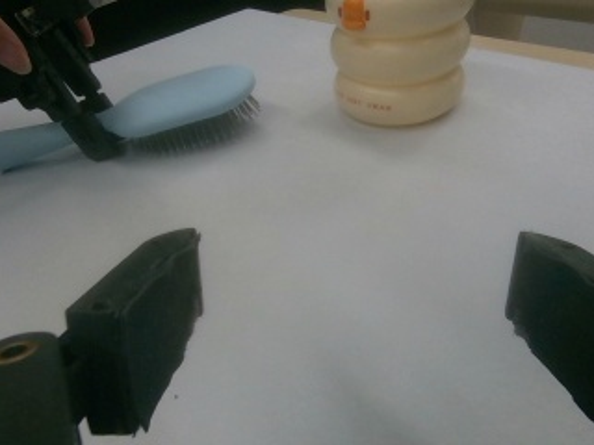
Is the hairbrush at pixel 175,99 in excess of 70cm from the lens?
no
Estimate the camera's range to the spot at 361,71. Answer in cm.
28.7
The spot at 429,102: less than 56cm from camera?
yes
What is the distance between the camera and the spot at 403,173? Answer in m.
0.264
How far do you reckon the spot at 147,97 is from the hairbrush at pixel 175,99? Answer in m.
0.024
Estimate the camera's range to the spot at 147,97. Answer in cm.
30.8
